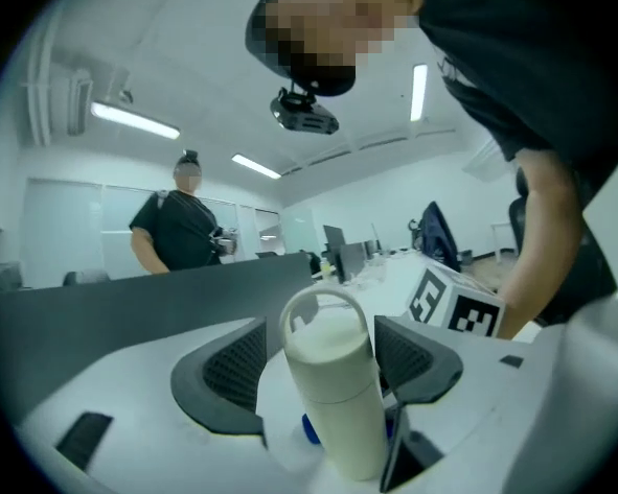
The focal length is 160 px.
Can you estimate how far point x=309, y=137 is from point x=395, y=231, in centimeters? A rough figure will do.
271
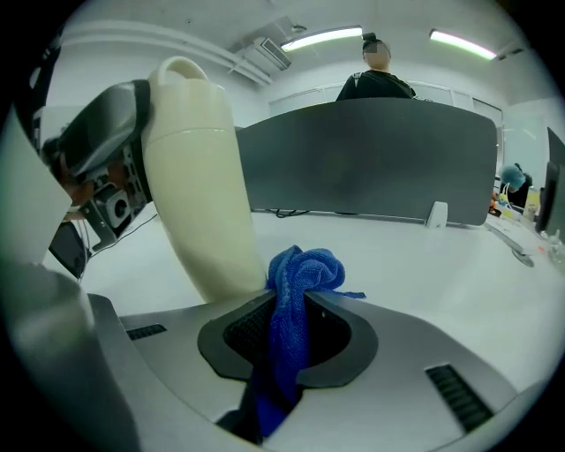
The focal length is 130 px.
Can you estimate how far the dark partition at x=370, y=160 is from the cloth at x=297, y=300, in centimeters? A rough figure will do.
28
